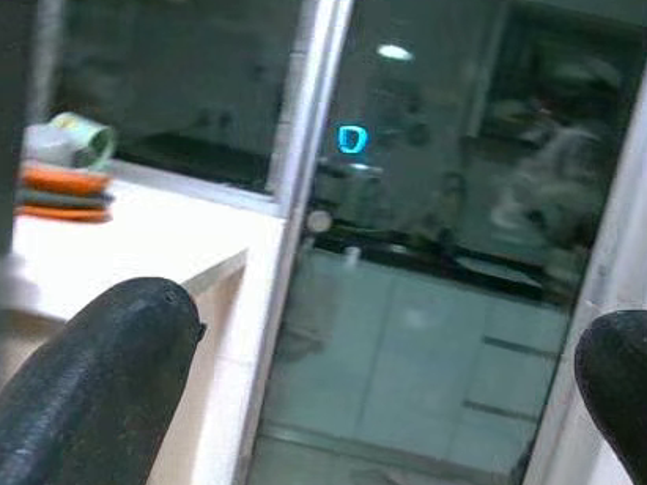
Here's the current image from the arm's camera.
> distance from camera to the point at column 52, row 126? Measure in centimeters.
91.3cm.
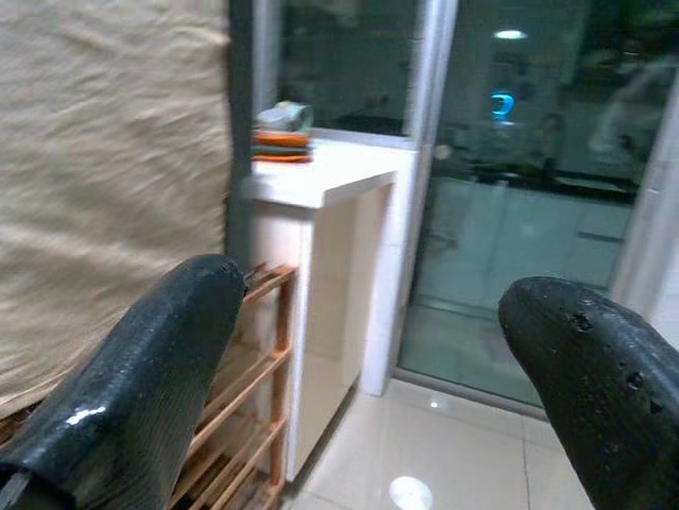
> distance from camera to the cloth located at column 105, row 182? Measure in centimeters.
41.1cm.
